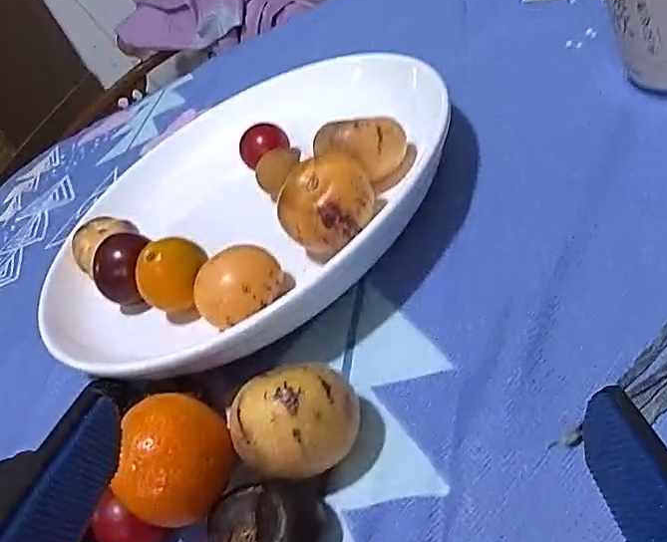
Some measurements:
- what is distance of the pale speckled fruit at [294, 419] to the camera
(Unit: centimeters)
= 18.3
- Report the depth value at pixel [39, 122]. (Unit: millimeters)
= 1303
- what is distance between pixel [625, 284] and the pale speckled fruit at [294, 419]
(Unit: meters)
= 0.123
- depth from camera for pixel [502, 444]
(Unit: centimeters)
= 18.2
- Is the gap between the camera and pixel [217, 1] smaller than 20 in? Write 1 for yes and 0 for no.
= 0
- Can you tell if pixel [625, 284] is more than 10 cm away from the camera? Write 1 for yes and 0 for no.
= 1
